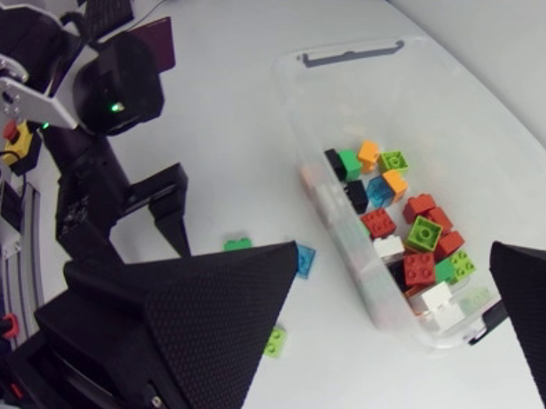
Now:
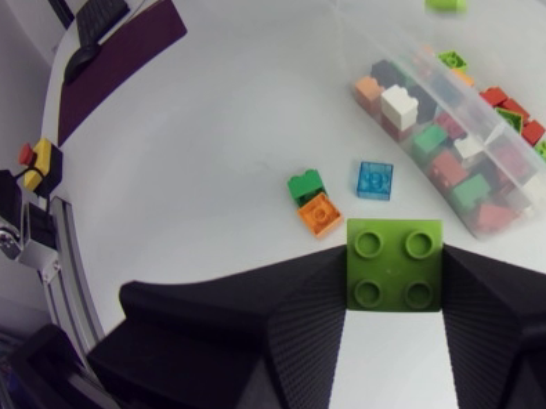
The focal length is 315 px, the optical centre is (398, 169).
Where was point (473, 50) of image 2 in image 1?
[418, 154]
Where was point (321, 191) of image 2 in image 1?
hidden
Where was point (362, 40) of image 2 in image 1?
[308, 137]
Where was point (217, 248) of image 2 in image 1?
hidden
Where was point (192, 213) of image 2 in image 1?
[142, 242]
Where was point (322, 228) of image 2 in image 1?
hidden
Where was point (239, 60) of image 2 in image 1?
[212, 111]
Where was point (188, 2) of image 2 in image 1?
[186, 31]
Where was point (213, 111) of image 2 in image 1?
[179, 154]
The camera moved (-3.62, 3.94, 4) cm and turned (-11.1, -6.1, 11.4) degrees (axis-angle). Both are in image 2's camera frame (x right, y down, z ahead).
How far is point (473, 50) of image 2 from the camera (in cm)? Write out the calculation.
Same point in image 1: (418, 154)
Lens distortion: too large to triangulate
Depth by eye ≈ 34.9 cm
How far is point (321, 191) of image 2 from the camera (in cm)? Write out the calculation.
Same point in image 1: hidden, so can't triangulate
Depth by eye ≈ 29.4 cm
